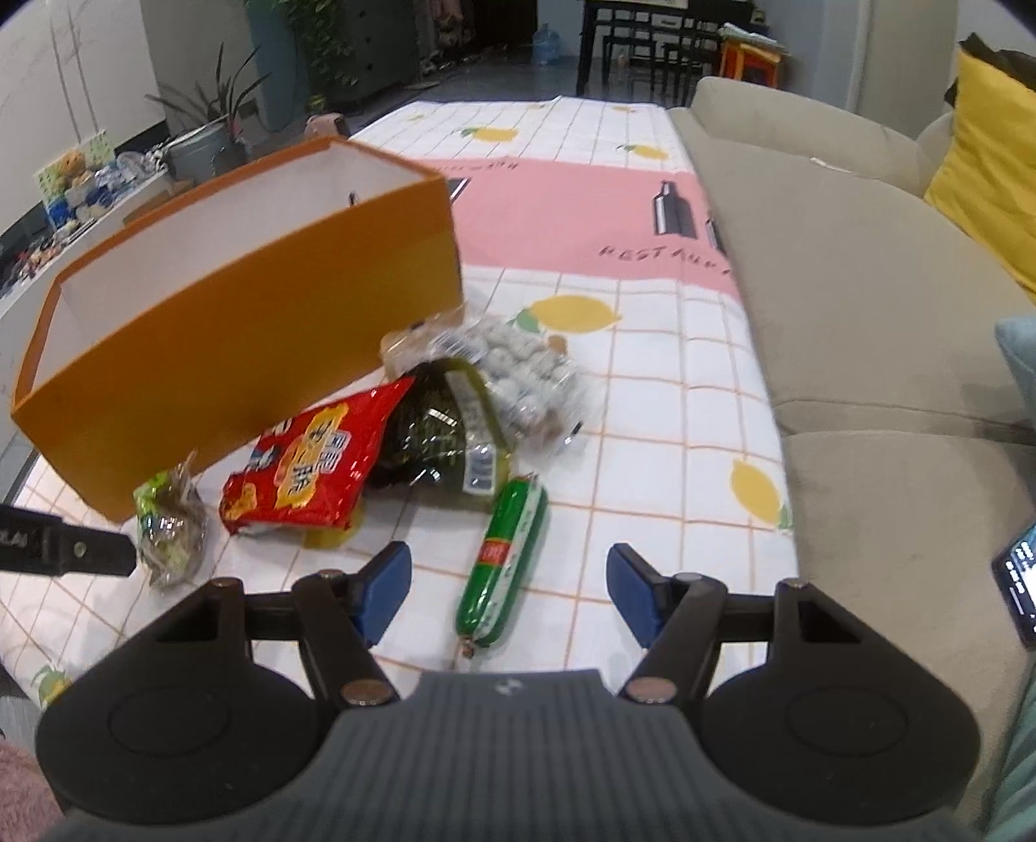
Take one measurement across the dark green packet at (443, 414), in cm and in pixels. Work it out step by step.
Real size ≈ 6.3 cm
Opposite edges: (437, 486), (448, 359)
Size in pixels = √((448 - 437)² + (486 - 359)²) = 127 px
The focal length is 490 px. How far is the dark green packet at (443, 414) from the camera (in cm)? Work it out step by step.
Depth = focal length × real size / size in pixels = 490 × 6.3 / 127 = 24.3 cm
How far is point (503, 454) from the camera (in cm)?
24.6
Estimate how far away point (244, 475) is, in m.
0.238
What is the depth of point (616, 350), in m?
0.320
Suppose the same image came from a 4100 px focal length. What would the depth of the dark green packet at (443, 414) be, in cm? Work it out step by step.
Depth = focal length × real size / size in pixels = 4100 × 6.3 / 127 = 203.4 cm
